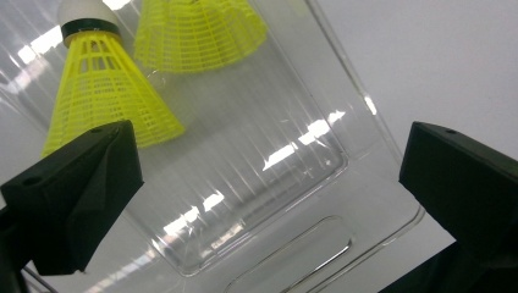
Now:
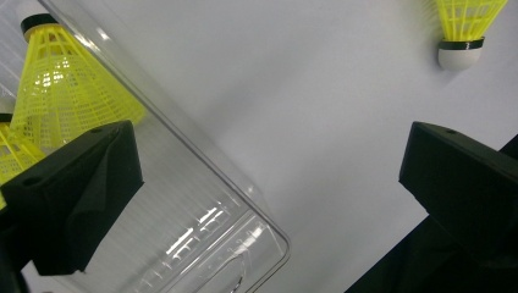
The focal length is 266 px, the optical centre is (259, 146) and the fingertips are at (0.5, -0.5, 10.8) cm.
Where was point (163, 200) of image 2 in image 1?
[258, 129]
